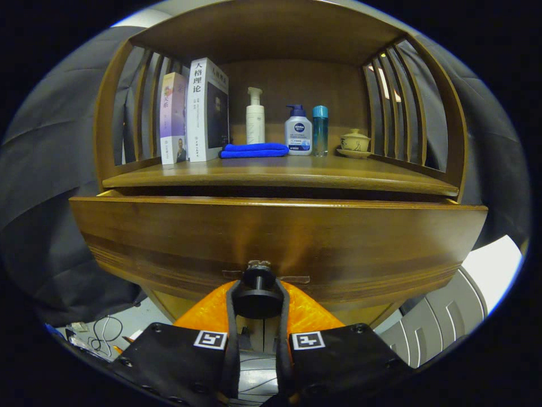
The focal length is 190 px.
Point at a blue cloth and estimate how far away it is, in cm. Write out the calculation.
Pixel: (267, 148)
Opposite edges: (221, 151), (288, 149)
Apparent size = √((288 − 221)² + (151 − 149)²) = 67 px
Actual size ≈ 13.1 cm
Distance = focal length × actual size / apparent size = 190 × 13.1 / 67 = 37.1 cm
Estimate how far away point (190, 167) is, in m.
0.244
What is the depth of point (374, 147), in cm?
41.2
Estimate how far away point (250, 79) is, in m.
0.397
